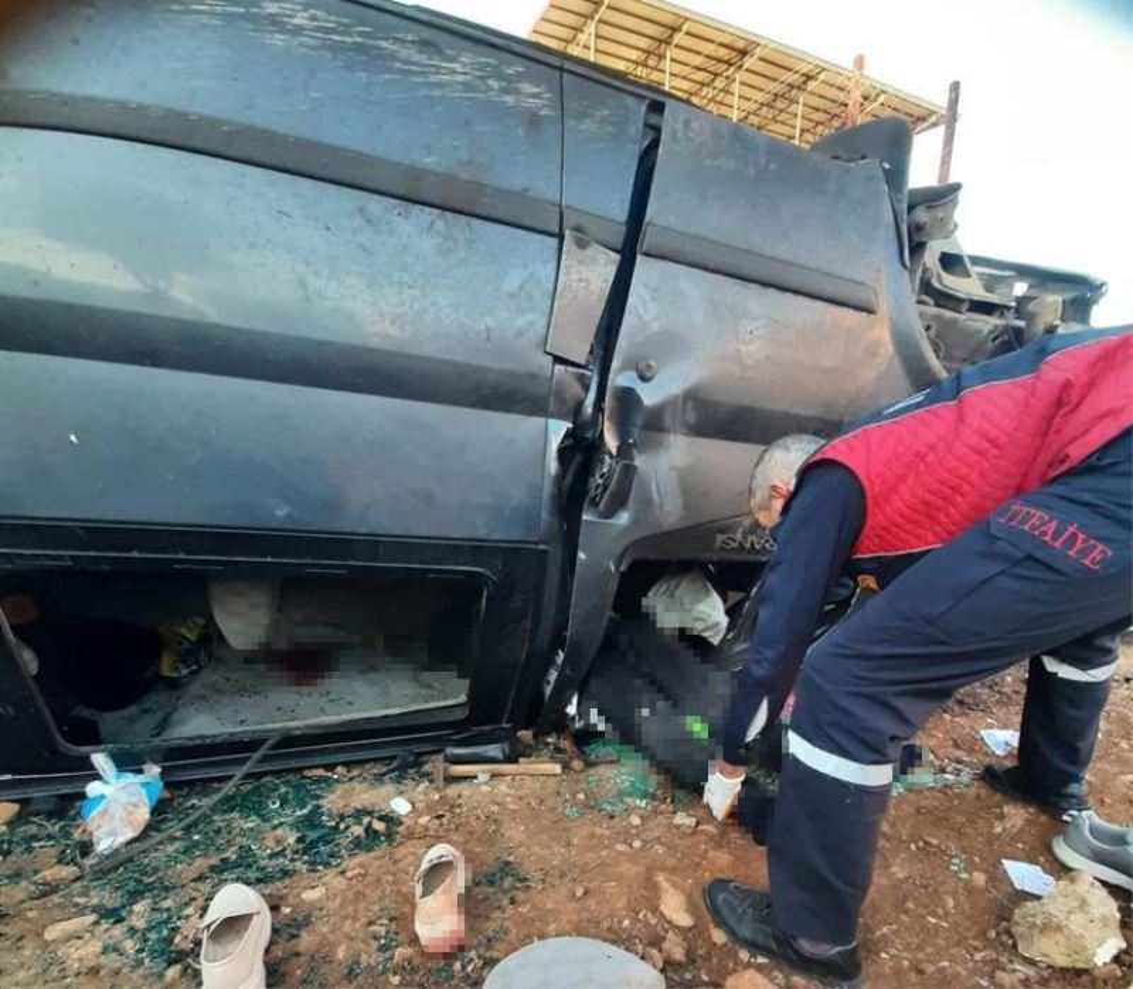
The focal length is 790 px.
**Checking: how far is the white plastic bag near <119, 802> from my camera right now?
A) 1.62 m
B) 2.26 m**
A

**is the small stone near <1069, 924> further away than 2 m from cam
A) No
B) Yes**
A

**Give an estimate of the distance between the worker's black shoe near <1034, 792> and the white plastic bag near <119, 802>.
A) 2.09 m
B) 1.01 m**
A

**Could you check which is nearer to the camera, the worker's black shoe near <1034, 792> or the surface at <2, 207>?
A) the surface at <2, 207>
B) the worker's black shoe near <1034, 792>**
A

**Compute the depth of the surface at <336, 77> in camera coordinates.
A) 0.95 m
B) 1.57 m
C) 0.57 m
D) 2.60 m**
B

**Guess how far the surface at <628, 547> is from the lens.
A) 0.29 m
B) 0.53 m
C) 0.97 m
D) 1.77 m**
D

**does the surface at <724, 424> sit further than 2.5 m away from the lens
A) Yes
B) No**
B

